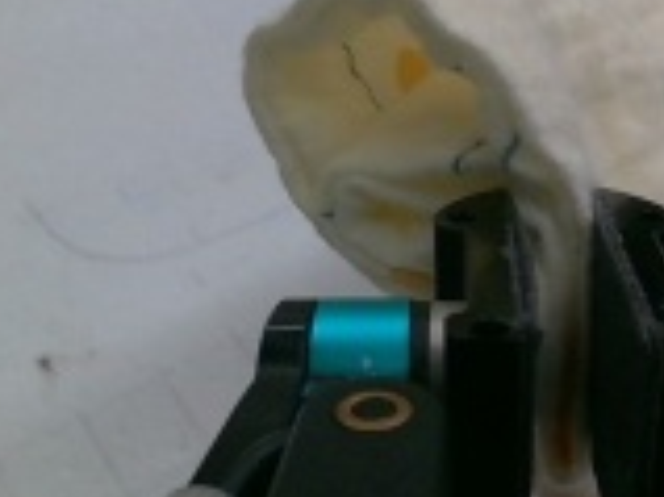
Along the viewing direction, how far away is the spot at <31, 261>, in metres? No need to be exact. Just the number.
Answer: 0.25
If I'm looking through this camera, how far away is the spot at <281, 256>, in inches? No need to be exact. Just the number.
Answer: 10
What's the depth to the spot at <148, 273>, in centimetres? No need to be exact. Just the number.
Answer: 25
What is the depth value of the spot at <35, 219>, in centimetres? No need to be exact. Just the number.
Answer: 26
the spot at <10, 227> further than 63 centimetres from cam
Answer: No.
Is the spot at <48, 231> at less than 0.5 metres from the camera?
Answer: Yes.
